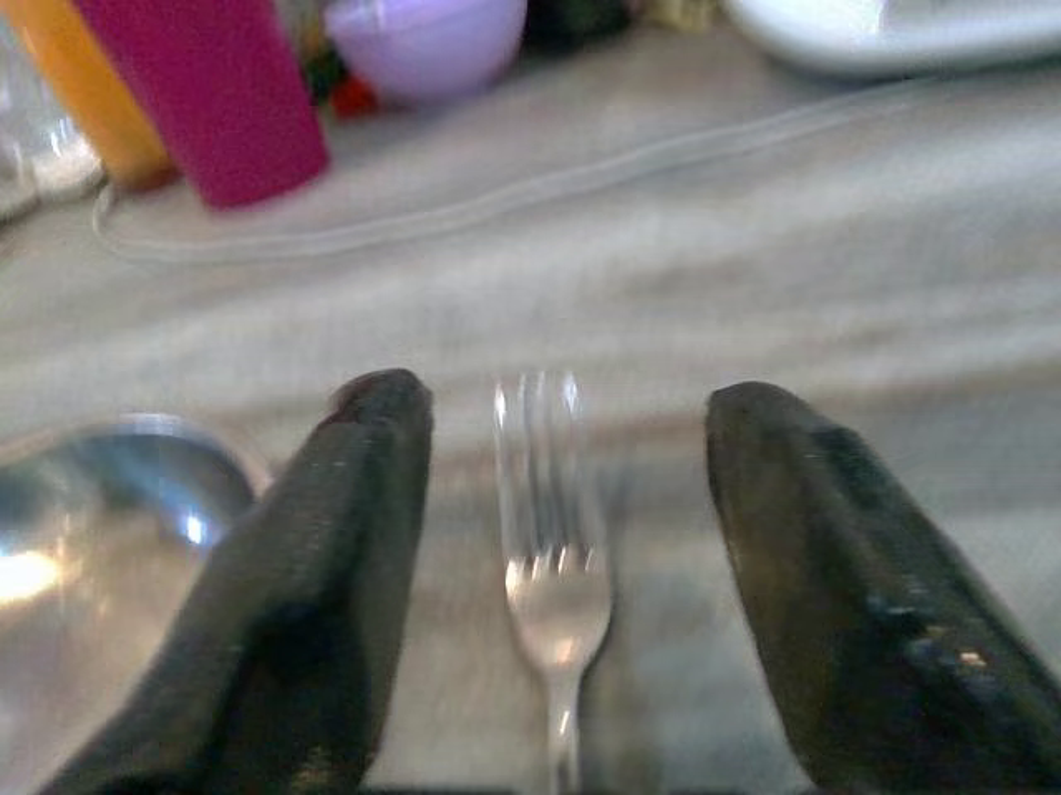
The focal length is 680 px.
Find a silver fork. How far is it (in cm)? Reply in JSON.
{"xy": [557, 587], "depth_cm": 14.9}
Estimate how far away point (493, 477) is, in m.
0.179
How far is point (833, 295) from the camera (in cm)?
20.9
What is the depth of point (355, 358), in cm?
24.2
